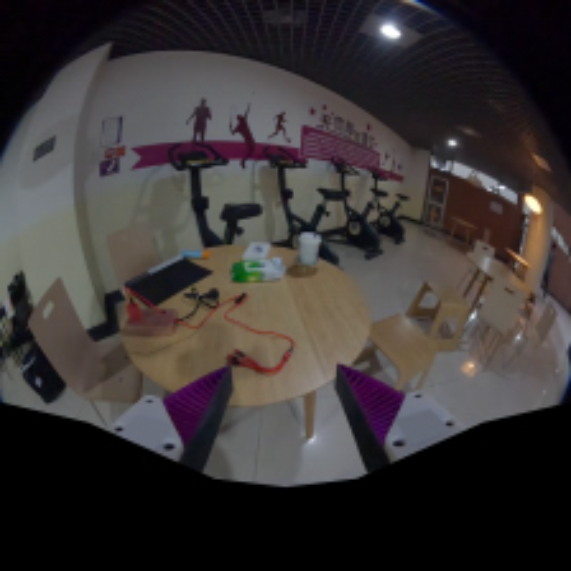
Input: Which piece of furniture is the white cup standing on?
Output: Table
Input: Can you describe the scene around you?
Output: I'm facing a round wooden table with assorted small items on it, in an indoor room with a shiny floor. Exercise bikes are lined up along a wall decorated with sports silhouettes and a pink-purple band. More wooden chairs and tables are off to the right.
Input: Does the white cup @ (x=307, y=251) appear deeper in the image than the point @ (x=286, y=319)? (Y/N)
Output: Y.
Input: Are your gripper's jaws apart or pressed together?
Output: Apart
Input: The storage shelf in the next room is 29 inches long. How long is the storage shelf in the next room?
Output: 29 inches
Input: Guess how far pixel (x=138, y=274) is from the lens. Report lengths in centimetres. Roughly is fine.
Output: ~144 centimetres.
